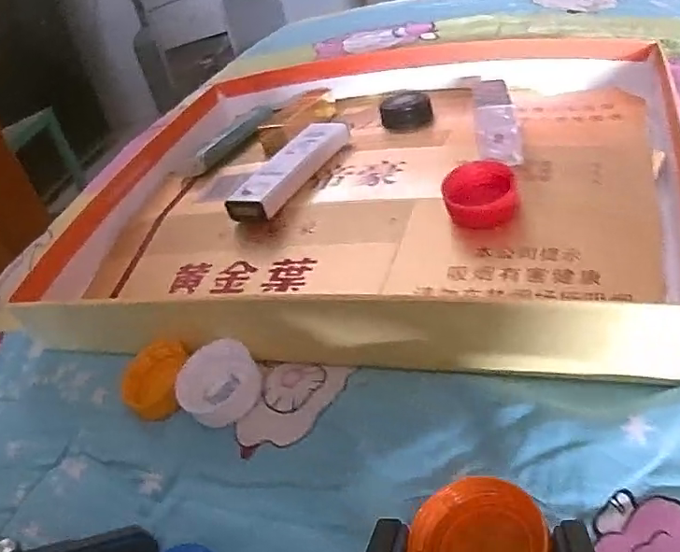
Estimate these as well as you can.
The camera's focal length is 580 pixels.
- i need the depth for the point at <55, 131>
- 153.0 centimetres
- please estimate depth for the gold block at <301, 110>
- 33.7 centimetres
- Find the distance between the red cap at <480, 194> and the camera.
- 23.4 centimetres
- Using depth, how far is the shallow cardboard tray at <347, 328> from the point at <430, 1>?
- 53.5 centimetres
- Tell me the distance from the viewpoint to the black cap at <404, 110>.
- 31.6 centimetres
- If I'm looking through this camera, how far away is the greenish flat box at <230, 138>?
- 36.0 centimetres
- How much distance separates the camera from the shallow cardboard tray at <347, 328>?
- 18.0 centimetres
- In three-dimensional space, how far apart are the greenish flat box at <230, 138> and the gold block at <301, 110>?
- 5.2 centimetres
